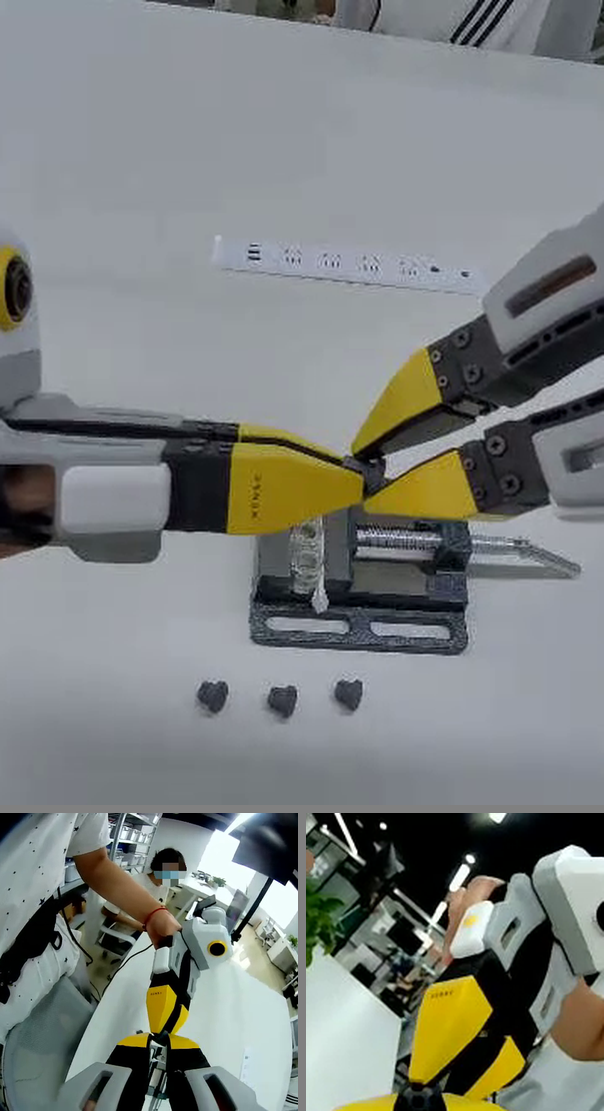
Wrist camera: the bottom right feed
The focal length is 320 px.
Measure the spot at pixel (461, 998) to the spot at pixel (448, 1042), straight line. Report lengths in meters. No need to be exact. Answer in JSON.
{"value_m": 0.02}
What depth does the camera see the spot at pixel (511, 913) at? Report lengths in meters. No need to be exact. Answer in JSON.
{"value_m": 0.17}
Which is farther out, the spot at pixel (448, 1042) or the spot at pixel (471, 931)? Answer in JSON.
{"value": "spot at pixel (471, 931)"}
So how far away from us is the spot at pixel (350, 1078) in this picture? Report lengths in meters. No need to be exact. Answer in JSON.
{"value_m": 0.68}
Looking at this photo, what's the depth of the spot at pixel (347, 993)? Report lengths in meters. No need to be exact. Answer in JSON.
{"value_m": 1.37}
